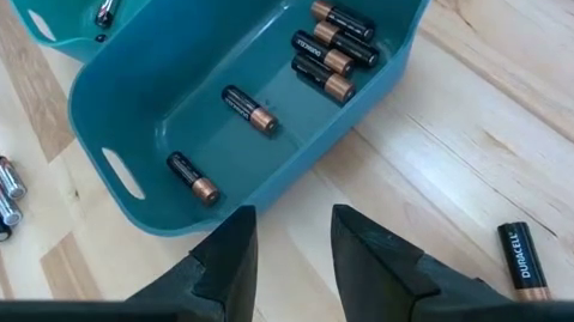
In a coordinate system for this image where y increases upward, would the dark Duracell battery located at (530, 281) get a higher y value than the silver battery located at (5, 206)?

No

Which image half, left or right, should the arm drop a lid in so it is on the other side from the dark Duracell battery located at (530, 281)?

Left

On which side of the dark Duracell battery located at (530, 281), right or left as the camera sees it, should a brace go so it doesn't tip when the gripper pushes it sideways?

Right

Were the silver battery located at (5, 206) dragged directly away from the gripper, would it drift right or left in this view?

Left

